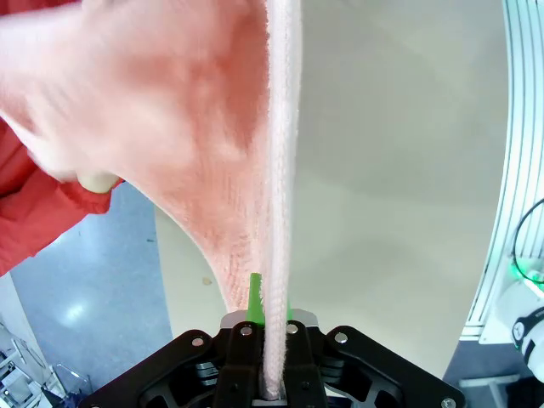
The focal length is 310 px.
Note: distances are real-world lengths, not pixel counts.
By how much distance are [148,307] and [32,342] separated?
2.217 metres

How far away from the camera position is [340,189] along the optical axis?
458mm

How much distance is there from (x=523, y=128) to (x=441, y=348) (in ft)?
1.557

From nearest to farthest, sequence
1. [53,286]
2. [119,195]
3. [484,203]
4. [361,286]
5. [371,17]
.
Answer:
[371,17] < [484,203] < [361,286] < [119,195] < [53,286]

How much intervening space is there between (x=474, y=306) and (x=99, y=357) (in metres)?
2.798

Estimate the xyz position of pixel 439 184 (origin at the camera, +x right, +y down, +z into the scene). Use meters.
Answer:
(0.254, -0.038, 0.417)

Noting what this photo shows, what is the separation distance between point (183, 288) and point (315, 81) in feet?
1.482

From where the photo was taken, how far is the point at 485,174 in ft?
1.292

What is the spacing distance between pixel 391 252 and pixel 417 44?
0.323 metres

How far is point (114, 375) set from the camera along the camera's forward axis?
224.8cm

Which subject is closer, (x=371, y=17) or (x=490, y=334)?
(x=371, y=17)

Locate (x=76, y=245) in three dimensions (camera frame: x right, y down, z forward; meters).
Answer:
(-1.391, 0.258, 1.882)

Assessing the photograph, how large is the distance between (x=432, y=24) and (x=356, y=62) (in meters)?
0.137

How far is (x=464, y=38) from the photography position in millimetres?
345

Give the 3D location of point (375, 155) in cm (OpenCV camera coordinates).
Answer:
(15.3, -7.8, 43.2)

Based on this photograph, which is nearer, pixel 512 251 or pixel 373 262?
pixel 373 262

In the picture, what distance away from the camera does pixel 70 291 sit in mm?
2051

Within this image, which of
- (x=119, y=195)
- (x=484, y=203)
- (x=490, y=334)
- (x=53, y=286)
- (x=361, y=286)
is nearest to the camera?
(x=484, y=203)

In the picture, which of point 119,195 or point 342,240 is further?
point 119,195

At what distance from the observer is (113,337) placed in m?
2.059

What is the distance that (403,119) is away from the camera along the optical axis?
407 mm

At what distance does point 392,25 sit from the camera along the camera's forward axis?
1.211 feet

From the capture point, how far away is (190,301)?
0.590 meters
